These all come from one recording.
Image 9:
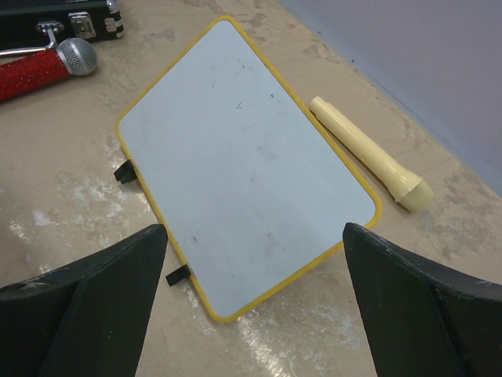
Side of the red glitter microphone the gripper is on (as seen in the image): right
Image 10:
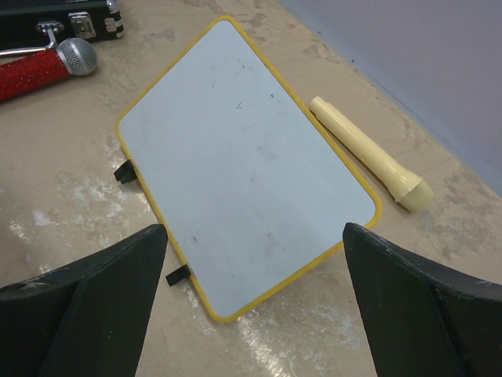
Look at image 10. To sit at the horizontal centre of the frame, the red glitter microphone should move right.
